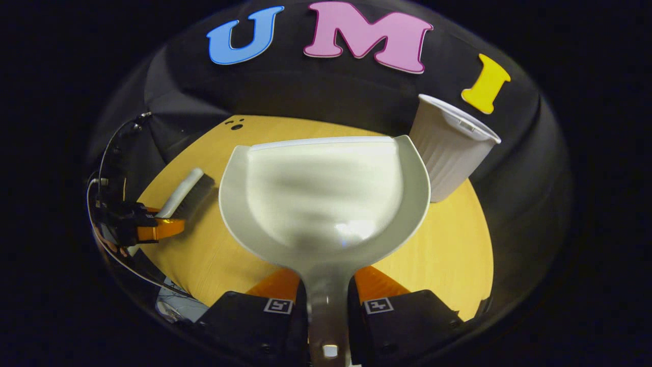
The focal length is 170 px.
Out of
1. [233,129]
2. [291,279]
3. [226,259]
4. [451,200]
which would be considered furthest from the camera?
[233,129]

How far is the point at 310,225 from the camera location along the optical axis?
0.15 m

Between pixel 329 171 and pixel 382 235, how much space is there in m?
0.09

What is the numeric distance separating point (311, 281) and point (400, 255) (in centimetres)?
21.6

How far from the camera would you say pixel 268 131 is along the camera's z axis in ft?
1.64

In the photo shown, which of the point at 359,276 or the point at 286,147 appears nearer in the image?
the point at 359,276

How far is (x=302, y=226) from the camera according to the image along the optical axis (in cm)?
15.1

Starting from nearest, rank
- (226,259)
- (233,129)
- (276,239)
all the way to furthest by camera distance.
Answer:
(276,239) < (226,259) < (233,129)

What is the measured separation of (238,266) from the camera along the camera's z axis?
0.688 ft

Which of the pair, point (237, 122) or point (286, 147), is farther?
point (237, 122)

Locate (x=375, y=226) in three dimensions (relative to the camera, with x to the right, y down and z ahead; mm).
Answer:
(45, 41, 143)

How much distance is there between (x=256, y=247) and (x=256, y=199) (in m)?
0.07

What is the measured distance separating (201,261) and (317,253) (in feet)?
0.79

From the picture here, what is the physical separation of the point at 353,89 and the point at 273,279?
523mm

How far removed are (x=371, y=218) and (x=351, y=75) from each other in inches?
17.64

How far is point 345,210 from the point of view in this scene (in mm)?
154

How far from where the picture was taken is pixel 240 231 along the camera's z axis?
0.12 metres

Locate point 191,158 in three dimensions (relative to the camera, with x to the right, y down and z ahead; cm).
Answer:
(-44.4, -10.9, 38.9)

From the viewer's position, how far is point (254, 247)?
0.12m

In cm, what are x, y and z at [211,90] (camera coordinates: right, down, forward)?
(-46.6, -44.2, 41.5)

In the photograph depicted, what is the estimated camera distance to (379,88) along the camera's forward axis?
1.237ft

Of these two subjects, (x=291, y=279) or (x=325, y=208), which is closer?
(x=291, y=279)

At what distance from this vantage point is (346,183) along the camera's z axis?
163 millimetres
